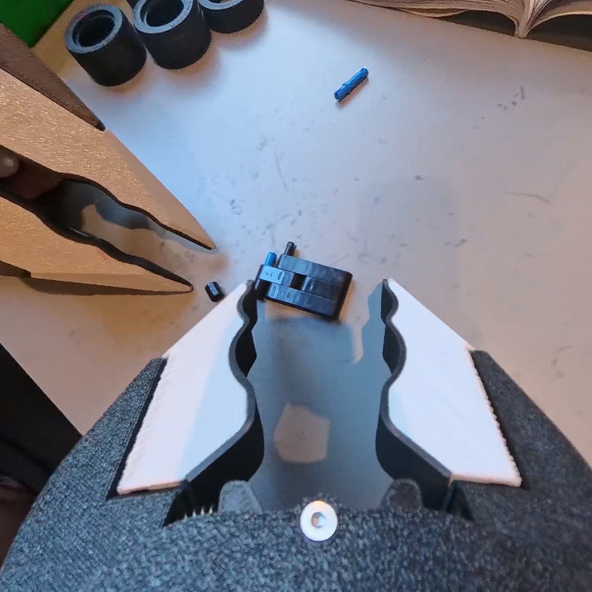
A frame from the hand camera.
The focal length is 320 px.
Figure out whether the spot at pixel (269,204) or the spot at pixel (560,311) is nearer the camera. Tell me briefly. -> The spot at pixel (560,311) is in front.
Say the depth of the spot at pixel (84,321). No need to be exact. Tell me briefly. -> Depth: 19 cm.
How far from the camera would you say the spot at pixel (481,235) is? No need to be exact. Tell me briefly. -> Close to 15 cm.
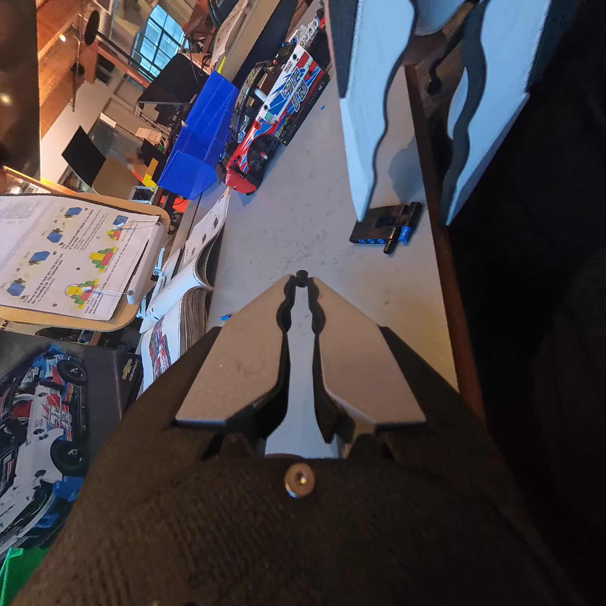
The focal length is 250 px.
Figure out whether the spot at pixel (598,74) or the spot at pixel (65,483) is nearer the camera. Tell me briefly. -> The spot at pixel (598,74) is in front.
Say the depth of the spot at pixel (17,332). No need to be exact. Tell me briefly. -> Depth: 45 cm.
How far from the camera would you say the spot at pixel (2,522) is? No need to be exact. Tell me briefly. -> Close to 41 cm.
